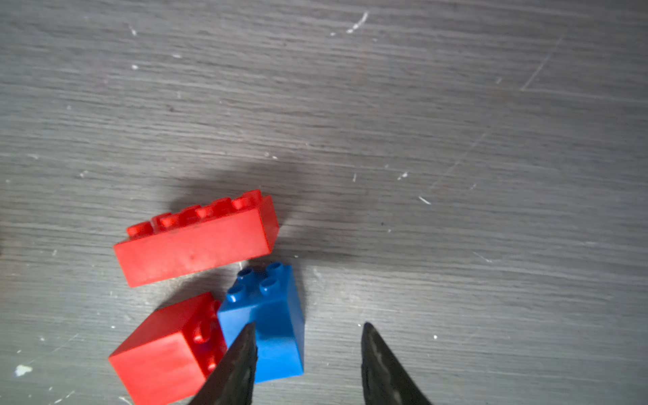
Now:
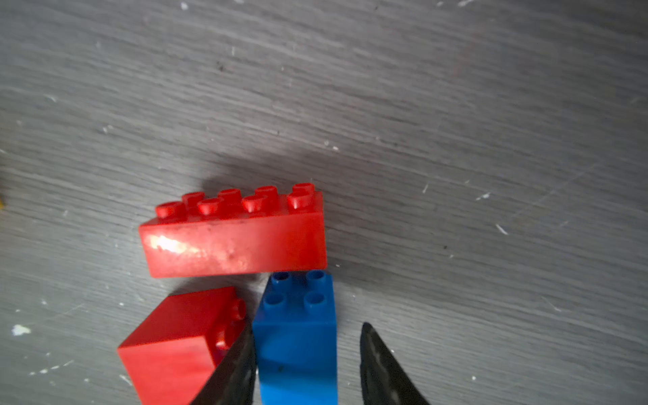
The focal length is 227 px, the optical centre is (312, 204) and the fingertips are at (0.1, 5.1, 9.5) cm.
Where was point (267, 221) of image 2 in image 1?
[216, 222]
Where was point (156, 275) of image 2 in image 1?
[133, 285]
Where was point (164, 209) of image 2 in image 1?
[134, 229]
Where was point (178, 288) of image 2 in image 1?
[162, 303]
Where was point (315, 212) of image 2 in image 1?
[256, 208]
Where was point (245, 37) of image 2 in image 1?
[186, 82]
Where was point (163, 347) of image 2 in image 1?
[147, 348]
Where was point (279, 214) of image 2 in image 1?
[227, 215]
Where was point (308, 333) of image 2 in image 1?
[265, 311]
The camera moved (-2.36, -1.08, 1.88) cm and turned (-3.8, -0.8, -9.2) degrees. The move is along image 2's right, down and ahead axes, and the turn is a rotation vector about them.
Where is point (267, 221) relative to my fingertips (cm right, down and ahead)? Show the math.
Match in image 1: (216, 222)
Lens distortion: small
With the camera's turn undone = (216, 222) rotated by (3.8, 0.8, 9.2) degrees = (219, 192)
Shift in x = 219 - 267 = -48 px
Pixels from centre = 219 - 312 = -93 px
Depth = (focal length × move right - pixels from centre × move ahead) / shift = (227 × (-2.36) - (-93) × 1.88) / (-48) = (-535.72 - (-174.84)) / (-48) = -360.88 / (-48) = 7.5 cm
Right of the camera = (x - centre x) × depth / focal length = (267 - 312) × 7.5 / 227 = -1.5 cm
Down from the camera = (y - centre y) × depth / focal length = (221 - 204) × 7.5 / 227 = 0.6 cm
Offset = (right, down, depth) - fingertips = (-1.5, 0.6, 7.5) - (0.1, 5.1, 9.5) = (-1.6, -4.5, -2.0) cm
Is that point where the fingertips would close? no
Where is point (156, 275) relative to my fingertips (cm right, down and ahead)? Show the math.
Match in image 1: (133, 285)
Lens distortion: small
With the camera's turn undone = (133, 285) rotated by (3.8, 0.8, 9.2) degrees = (132, 239)
Shift in y = 239 - 275 = -36 px
Pixels from centre = 239 - 204 = 35 px
Depth = (focal length × move down - pixels from centre × move ahead) / shift = (227 × (-1.08) - 35 × 1.88) / (-36) = (-245.16 - 65.8) / (-36) = -310.96 / (-36) = 8.6 cm
Right of the camera ≈ -6.0 cm
Down from the camera ≈ 2.5 cm
Offset = (right, down, depth) - fingertips = (-6.0, 2.5, 8.6) - (0.1, 5.1, 9.5) = (-6.1, -2.6, -0.9) cm
Is that point where the fingertips would close? no
